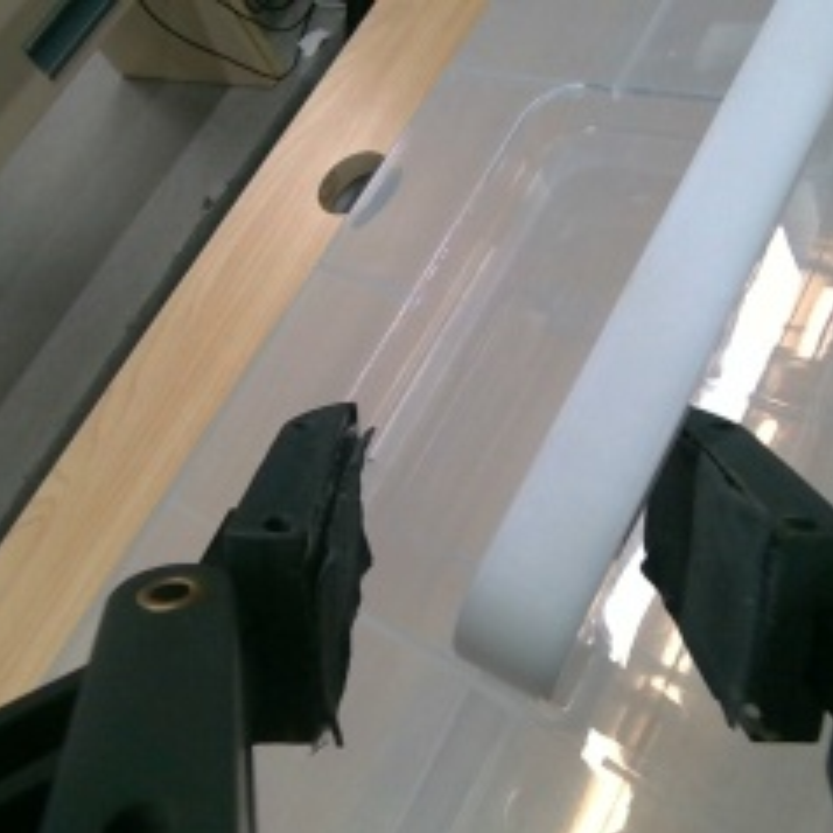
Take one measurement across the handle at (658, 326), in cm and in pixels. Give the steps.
True size ≈ 1.2 cm
Opposite edges: (618, 307), (713, 352)
Apparent size = √((713 - 618)² + (352 - 307)²) = 105 px
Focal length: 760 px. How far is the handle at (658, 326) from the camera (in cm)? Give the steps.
Depth = focal length · true size / apparent size = 760 · 1.2 / 105 = 8.7 cm
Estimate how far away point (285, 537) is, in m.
0.07
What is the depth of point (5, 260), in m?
1.75
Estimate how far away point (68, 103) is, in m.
1.99
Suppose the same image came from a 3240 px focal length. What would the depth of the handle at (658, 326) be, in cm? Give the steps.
Depth = focal length · true size / apparent size = 3240 · 1.2 / 105 = 37.0 cm
